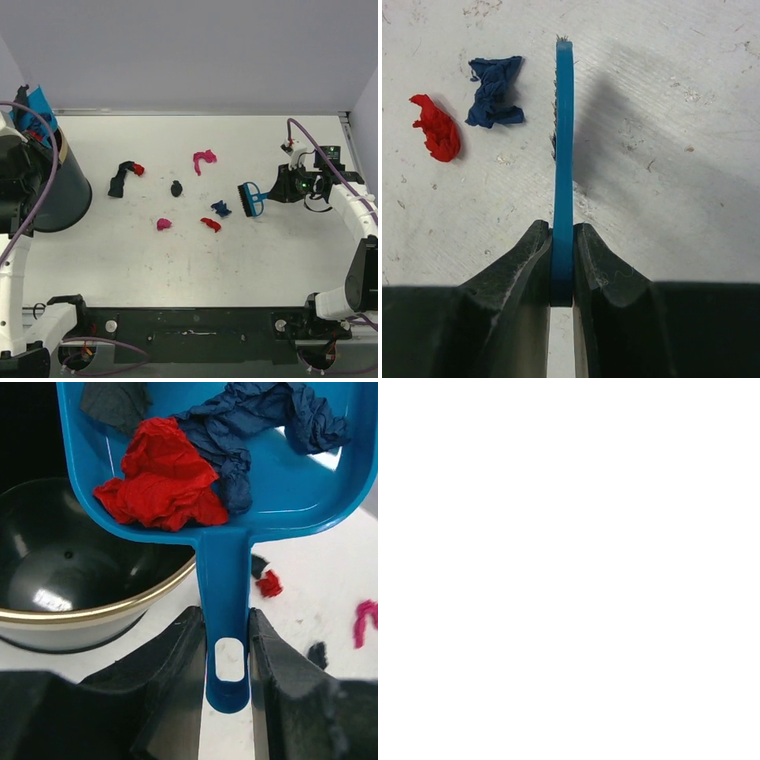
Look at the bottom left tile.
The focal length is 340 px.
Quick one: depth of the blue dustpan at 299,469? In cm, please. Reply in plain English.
From where the picture was taken, the blue dustpan at 299,469 is about 13.6 cm away.
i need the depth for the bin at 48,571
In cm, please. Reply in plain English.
The distance from the camera to the bin at 48,571 is 44.6 cm.
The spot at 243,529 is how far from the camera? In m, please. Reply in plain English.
The spot at 243,529 lies at roughly 0.131 m from the camera.
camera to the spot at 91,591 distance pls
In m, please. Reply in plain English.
The distance from the camera to the spot at 91,591 is 0.449 m.
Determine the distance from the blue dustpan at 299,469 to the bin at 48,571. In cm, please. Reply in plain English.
Measured in 3D, the distance from the blue dustpan at 299,469 to the bin at 48,571 is 38.0 cm.
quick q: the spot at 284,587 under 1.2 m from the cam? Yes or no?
Yes
